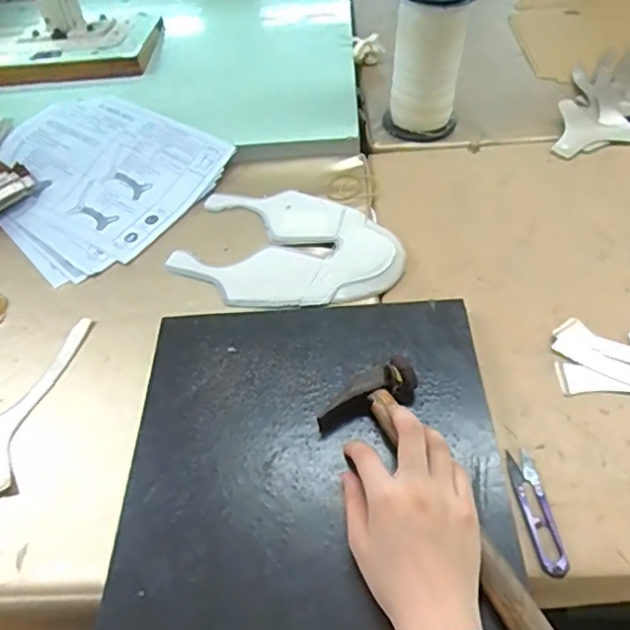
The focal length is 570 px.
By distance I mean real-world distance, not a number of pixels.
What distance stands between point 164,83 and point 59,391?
502 mm

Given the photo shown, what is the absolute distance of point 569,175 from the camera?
2.215ft

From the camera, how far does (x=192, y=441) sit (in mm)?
480

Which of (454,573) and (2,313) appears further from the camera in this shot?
(2,313)

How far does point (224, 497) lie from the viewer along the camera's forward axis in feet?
1.47

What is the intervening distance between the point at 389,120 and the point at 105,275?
1.348ft

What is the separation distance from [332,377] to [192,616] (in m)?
0.21

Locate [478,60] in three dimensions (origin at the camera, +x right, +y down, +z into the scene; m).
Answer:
(0.237, -0.368, 0.830)

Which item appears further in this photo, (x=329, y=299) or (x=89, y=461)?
(x=329, y=299)

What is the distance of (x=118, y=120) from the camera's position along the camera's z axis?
722mm

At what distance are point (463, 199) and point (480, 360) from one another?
21.7 centimetres

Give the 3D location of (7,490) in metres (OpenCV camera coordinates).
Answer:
(-0.261, 0.149, 0.487)

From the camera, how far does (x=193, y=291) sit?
0.59 m

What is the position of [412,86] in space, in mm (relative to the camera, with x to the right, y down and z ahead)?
(116, -273, 684)

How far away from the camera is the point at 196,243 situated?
655 mm

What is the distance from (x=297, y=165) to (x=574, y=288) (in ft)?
1.13

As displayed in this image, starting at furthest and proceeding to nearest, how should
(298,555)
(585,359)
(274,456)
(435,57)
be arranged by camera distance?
(435,57)
(585,359)
(274,456)
(298,555)

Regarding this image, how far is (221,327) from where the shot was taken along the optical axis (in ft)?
1.82

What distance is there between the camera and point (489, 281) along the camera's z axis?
1.952 feet

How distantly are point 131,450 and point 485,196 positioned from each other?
464mm

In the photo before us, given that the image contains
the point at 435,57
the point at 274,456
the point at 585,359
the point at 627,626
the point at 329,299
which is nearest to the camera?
the point at 274,456

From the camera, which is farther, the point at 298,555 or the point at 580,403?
the point at 580,403

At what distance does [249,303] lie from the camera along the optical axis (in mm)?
585
